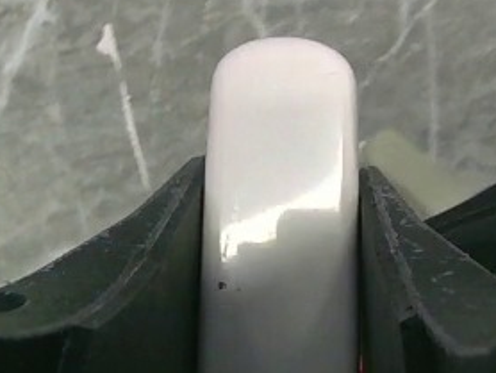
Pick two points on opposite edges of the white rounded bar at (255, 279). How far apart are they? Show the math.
True size ≈ 2.6 cm
Opposite edges: (202, 279), (355, 279)
Apparent size = 355 - 202 = 153 px
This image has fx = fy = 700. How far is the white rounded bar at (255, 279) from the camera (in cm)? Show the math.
Depth = focal length * true size / apparent size = 700 * 2.6 / 153 = 11.9 cm
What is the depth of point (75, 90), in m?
0.378
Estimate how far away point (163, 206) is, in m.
0.114
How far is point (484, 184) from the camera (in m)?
0.465
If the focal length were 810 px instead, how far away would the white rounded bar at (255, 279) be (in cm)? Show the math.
Depth = focal length * true size / apparent size = 810 * 2.6 / 153 = 13.8 cm
